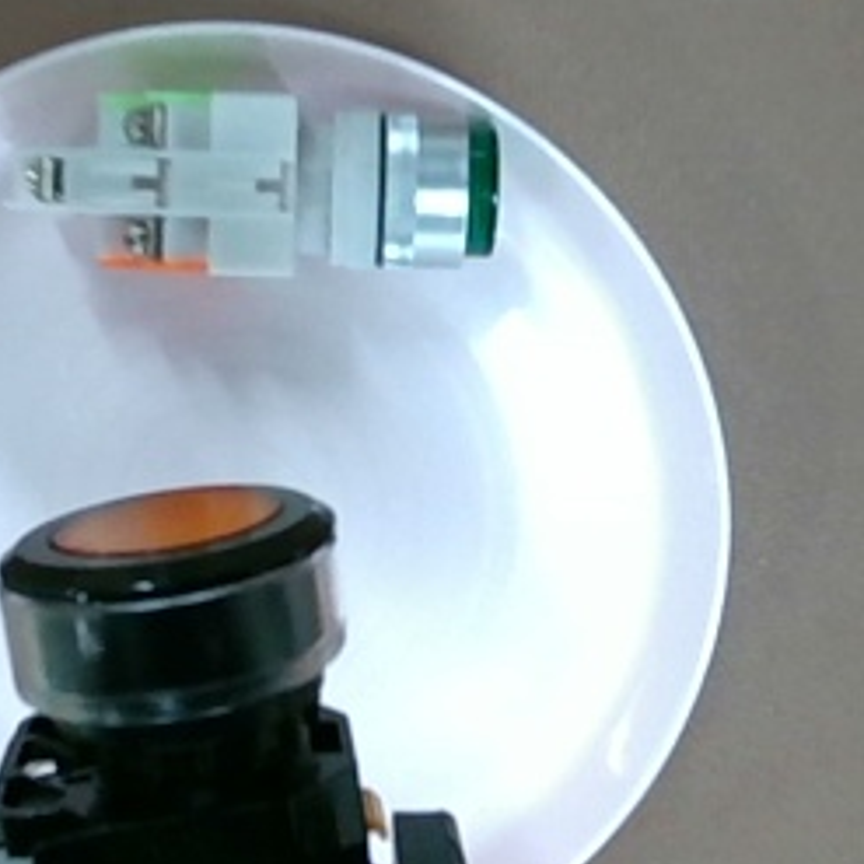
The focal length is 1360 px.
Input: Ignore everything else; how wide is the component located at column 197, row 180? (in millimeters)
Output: 30 millimeters
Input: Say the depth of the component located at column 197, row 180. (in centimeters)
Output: 22.3 centimeters
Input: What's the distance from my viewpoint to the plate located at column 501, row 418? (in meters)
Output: 0.260 meters
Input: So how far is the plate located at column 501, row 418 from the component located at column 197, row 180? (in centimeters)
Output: 7.7 centimeters
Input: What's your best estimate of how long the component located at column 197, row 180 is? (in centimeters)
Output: 8.1 centimeters
